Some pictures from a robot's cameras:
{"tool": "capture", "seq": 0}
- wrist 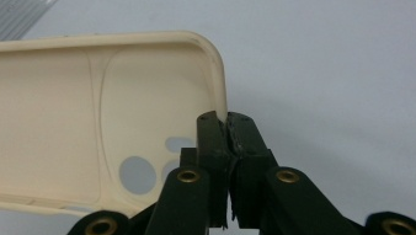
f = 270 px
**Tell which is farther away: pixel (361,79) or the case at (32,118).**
Pixel (361,79).

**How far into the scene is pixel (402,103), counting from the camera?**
Around 20.6 cm.

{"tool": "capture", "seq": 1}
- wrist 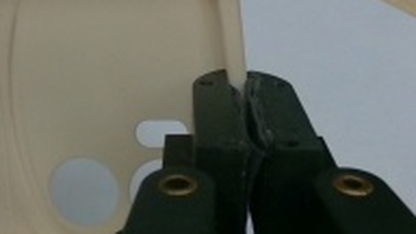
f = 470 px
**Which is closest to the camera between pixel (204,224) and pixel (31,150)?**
Pixel (204,224).

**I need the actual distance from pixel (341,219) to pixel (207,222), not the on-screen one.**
Around 1.8 cm.

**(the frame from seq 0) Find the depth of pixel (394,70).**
Around 21.7 cm.

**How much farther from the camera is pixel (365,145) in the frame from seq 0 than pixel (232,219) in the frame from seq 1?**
12.2 cm.

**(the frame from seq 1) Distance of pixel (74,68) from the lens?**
Around 9.7 cm.

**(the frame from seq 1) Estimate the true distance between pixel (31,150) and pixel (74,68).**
Around 2.3 cm.

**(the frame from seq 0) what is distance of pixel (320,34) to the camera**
Around 24.0 cm.

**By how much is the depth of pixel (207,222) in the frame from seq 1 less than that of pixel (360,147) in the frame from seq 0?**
13.5 cm.

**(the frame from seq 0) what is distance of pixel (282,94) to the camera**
Around 22.2 cm.

